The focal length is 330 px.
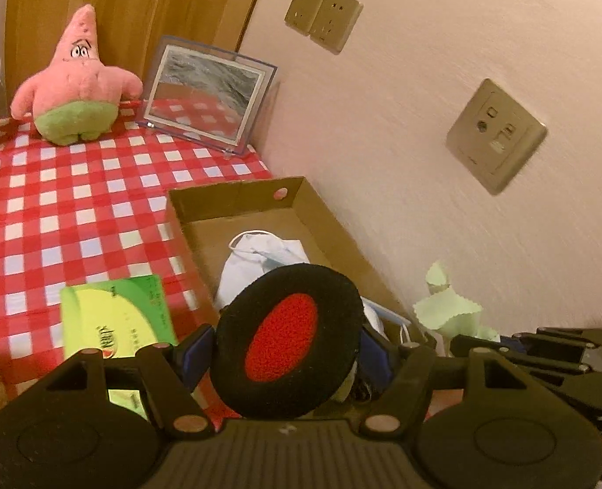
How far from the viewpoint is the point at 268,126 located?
57.5 cm

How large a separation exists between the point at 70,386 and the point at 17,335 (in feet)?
0.951

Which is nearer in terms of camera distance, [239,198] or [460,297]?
[460,297]

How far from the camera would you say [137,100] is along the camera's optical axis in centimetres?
56.5

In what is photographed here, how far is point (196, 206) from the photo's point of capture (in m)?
0.408

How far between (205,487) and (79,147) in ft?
1.844

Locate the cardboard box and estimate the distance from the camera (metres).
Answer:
(224, 202), 0.432 metres

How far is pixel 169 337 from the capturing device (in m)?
0.237

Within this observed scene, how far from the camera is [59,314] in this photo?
0.273 metres

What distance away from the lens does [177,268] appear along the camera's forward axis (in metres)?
0.374

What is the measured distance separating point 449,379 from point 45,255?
0.416 metres

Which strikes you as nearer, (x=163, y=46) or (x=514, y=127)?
(x=514, y=127)

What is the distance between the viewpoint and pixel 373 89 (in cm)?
37.7

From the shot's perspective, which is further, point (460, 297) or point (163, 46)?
point (163, 46)

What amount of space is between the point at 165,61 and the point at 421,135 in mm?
435

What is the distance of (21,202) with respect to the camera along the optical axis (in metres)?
0.329

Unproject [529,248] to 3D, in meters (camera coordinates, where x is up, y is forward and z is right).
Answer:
(-0.003, 0.259, 0.220)

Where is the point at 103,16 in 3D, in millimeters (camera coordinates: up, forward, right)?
(416, 399, -348)
